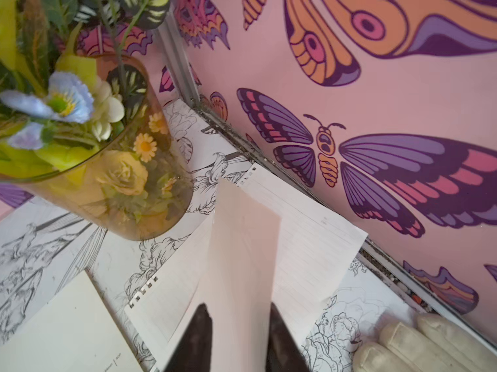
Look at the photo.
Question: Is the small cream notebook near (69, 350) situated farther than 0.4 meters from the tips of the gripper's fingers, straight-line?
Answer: No

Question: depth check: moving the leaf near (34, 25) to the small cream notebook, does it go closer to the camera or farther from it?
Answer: Farther

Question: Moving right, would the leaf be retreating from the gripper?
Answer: No

